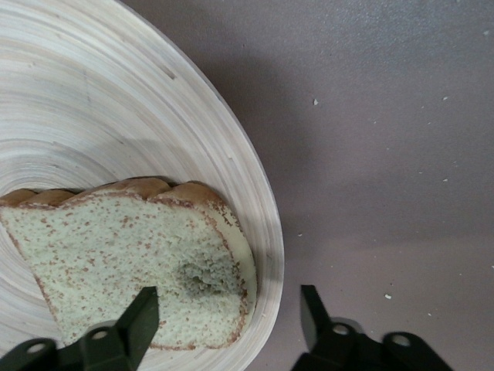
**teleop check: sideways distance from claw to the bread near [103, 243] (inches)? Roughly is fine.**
left 3 inches

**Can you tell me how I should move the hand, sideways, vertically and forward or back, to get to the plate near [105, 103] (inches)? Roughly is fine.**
left 2 inches, up 4 inches, back 0 inches

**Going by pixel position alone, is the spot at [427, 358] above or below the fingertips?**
below

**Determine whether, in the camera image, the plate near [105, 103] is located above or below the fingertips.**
above

